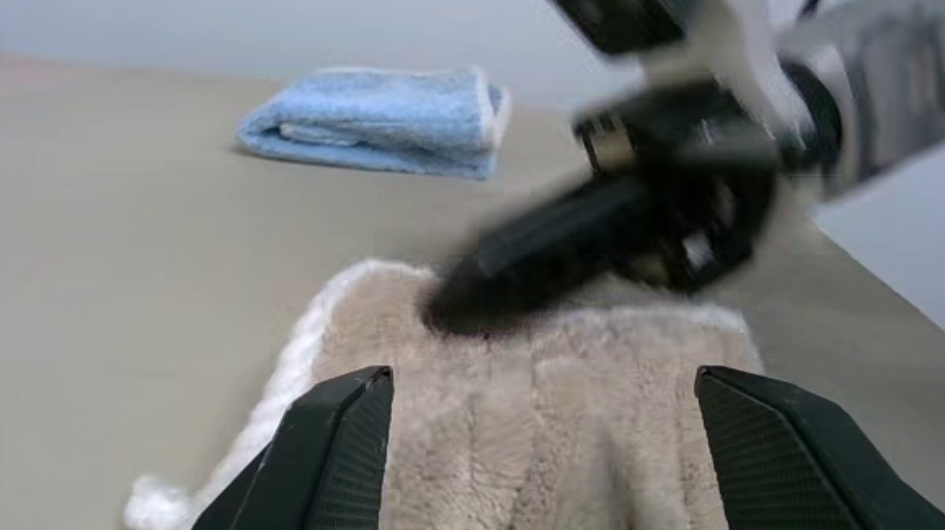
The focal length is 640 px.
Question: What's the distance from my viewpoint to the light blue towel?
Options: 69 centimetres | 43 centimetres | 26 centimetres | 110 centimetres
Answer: 43 centimetres

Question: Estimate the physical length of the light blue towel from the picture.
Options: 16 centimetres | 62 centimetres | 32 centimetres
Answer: 16 centimetres

